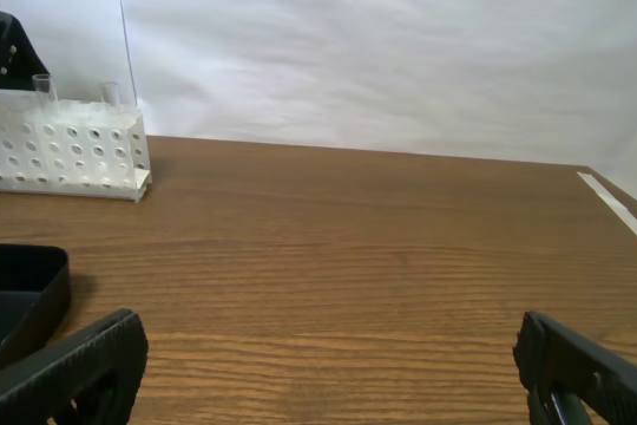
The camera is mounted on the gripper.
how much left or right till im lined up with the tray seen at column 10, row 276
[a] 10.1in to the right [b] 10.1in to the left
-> b
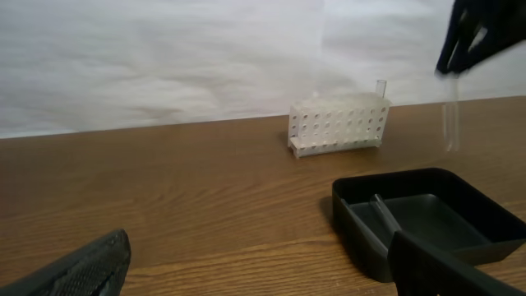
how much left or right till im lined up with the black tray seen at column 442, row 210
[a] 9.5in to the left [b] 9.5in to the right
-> b
